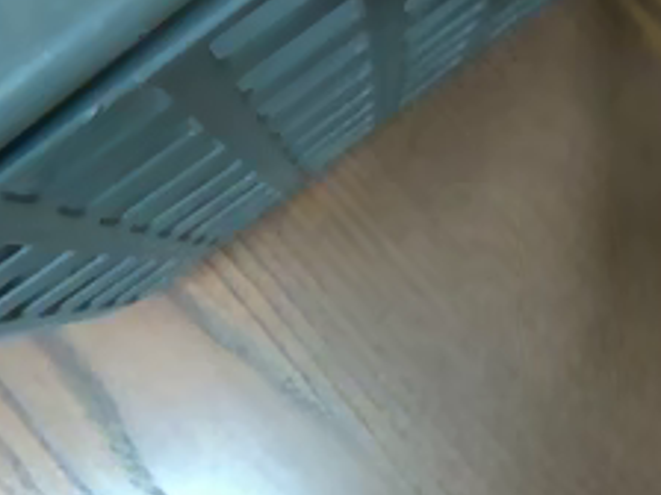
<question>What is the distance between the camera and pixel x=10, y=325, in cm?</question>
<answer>~26.8 cm</answer>
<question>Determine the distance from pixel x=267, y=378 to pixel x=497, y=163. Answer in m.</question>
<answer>~0.116 m</answer>
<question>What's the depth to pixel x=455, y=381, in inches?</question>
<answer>~13.8 in</answer>
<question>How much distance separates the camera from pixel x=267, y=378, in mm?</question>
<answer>~357 mm</answer>
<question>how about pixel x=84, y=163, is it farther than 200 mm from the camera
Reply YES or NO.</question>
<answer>NO</answer>
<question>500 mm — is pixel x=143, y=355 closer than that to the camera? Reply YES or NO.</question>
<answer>YES</answer>
